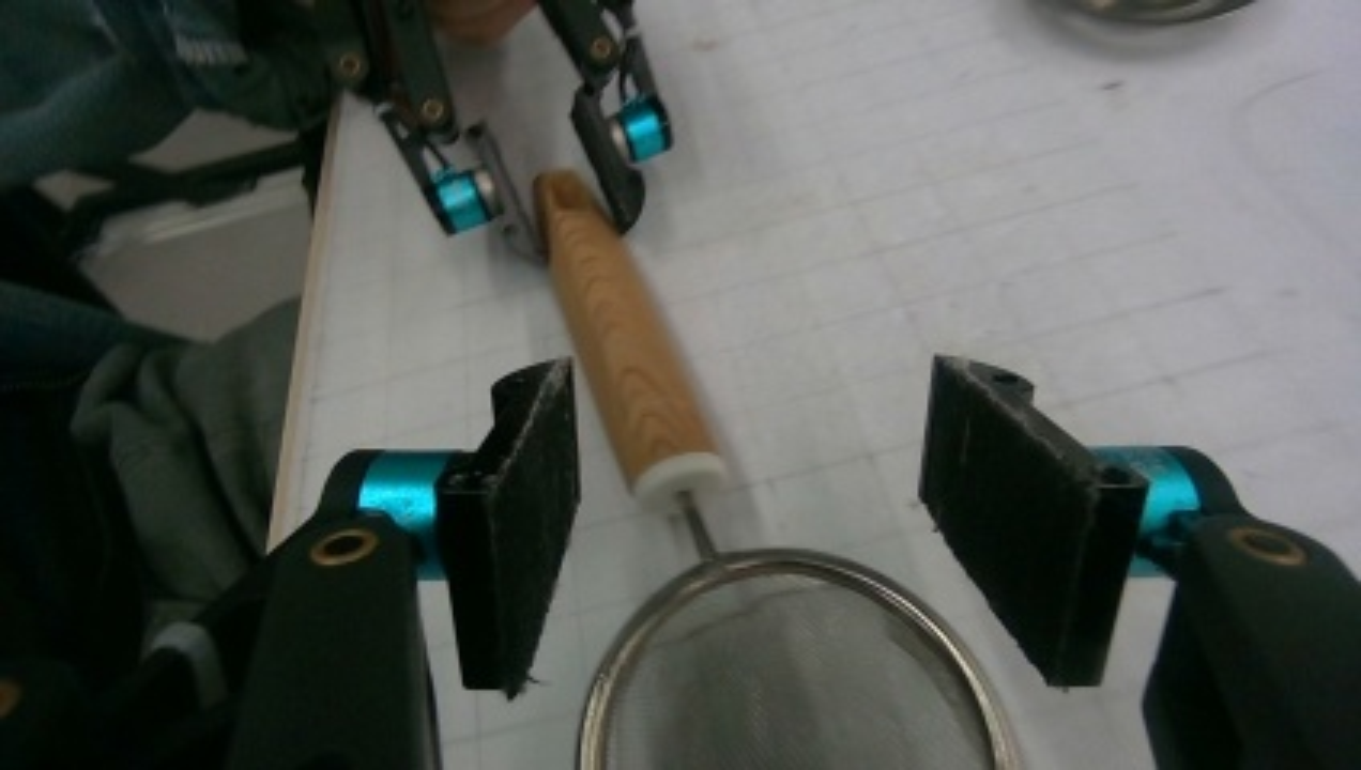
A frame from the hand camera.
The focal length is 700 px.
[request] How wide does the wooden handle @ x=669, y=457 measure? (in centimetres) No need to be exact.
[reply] ~2 centimetres
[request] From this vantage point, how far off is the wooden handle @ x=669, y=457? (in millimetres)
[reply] ~140 millimetres
